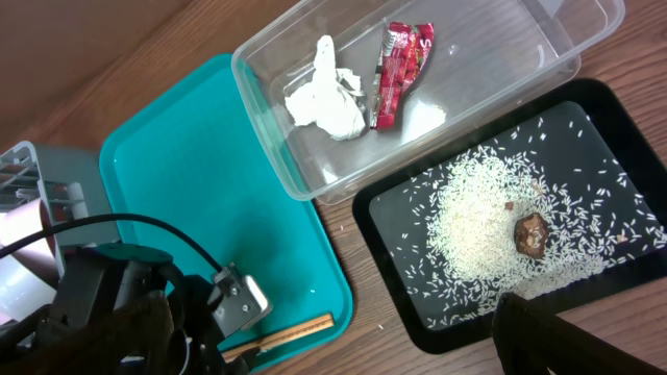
**To get my fingers lined up with the black tray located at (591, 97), which way and how far do I move sideways? Give it in cm. No need to be exact.**
Right 26 cm

**Homework: in the wrist camera image, how far above or below the gripper axis is the red wrapper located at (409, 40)? Give it in cm. No need to be exact.**
Up 6 cm

**What is the remaining forward travel for the fingers to reach the black tray? Give it in cm. No need to be exact.**
27 cm

**Compute the lateral displacement of the red wrapper from the center of the fingertips. Give it in cm. No need to be exact.**
Right 9 cm

**Would you say the white tissue is less than 10 cm from the gripper's fingertips? Write 1 for yes and 0 for no.**
0

**How far is the red wrapper from me, looking through this camera? Give it in cm. No need to be exact.**
38 cm

